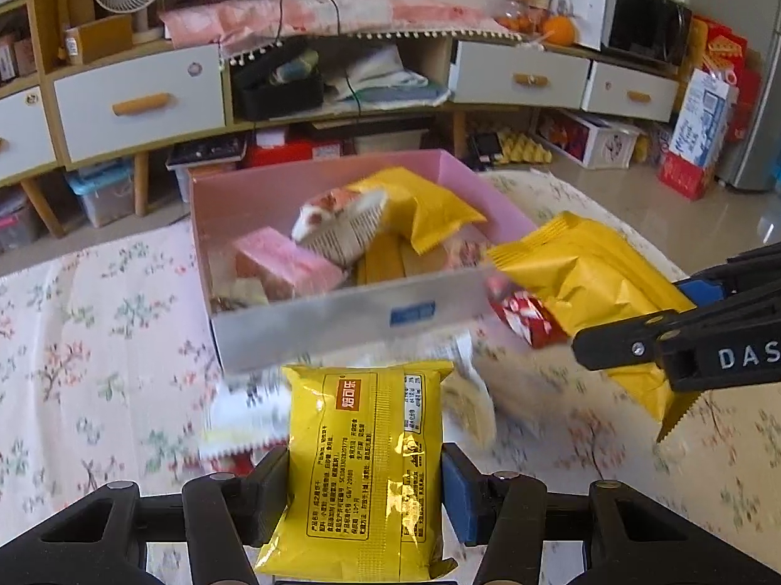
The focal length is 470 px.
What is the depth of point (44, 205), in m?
0.889
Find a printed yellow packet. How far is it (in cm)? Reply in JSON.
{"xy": [364, 516], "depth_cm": 12.7}
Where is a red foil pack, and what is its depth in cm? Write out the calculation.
Pixel: (521, 310)
Edge pixels: (507, 296), (551, 344)
Size in pixels = sqrt((551 - 507)^2 + (344 - 296)^2) = 65 px
Actual size: about 4.5 cm
Distance = focal length * actual size / size in pixels = 470 * 4.5 / 65 = 32.5 cm
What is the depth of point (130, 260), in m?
0.370
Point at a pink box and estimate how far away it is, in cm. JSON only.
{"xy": [232, 205], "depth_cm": 40.2}
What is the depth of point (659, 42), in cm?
110.0
